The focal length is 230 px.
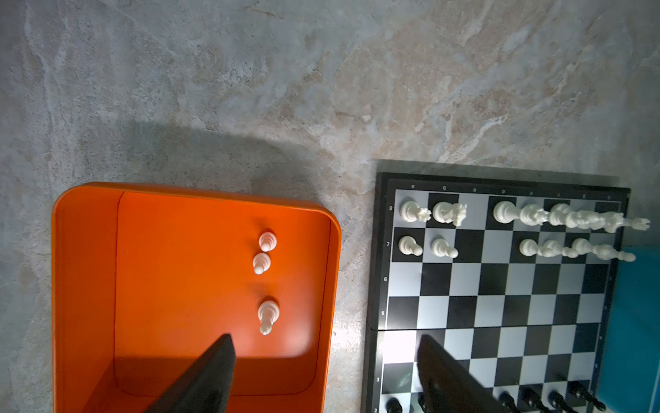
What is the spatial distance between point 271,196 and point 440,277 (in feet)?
0.59

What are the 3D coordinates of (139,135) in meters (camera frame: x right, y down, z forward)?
(-0.158, -0.061, 0.197)

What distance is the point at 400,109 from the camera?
0.734 feet

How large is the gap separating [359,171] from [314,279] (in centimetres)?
10.7

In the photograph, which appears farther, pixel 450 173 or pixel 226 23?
pixel 450 173

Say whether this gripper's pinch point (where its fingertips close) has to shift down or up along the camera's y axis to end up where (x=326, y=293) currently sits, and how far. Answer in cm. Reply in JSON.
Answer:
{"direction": "down", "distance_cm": 2.0}

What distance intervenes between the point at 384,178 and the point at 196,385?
18.8cm

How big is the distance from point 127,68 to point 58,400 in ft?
0.76

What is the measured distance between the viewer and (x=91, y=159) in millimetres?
194

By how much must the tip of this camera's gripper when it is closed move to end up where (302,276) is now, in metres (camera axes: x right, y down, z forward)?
(-0.021, 0.006, 0.129)

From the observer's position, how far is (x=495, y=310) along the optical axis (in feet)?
0.79

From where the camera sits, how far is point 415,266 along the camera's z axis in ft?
0.74

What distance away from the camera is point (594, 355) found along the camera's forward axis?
0.869 feet

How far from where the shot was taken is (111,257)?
194mm

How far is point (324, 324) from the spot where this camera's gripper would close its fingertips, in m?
0.12

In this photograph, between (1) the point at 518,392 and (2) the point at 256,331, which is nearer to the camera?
(2) the point at 256,331

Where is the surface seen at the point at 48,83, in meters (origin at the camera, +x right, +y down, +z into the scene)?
(-0.220, -0.096, 0.185)

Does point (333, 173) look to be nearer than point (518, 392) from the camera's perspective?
Yes

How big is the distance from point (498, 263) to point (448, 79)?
0.588ft

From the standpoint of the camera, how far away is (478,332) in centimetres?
24.1

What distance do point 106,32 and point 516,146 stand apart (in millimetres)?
388

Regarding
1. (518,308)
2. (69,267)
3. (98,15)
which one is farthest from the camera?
(518,308)

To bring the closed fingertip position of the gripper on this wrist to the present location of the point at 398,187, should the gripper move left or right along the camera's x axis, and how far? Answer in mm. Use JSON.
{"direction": "right", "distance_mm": 68}

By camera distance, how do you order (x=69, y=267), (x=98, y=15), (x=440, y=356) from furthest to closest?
1. (x=98, y=15)
2. (x=69, y=267)
3. (x=440, y=356)

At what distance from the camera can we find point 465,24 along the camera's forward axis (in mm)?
224

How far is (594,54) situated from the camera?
0.804 ft

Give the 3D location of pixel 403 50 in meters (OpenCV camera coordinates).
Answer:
(0.073, -0.142, 0.219)
